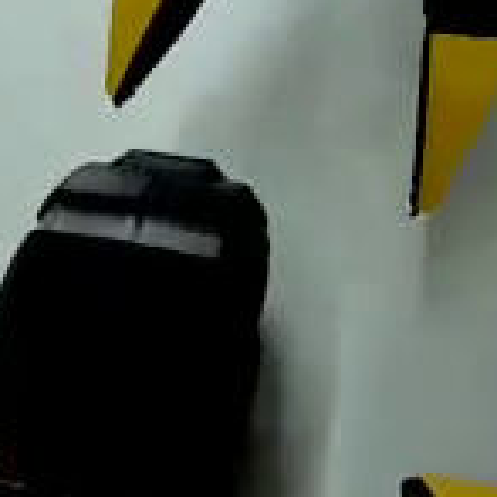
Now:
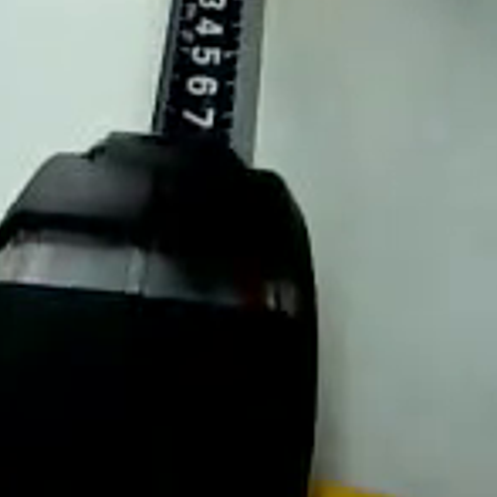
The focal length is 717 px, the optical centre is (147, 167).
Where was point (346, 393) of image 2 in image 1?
[333, 391]
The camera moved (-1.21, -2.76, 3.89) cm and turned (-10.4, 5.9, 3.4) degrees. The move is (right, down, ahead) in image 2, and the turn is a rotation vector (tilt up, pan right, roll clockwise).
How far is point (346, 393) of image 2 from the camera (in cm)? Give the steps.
Same point in image 1: (333, 391)
Lens distortion: too large to triangulate
Depth ~ 15.0 cm
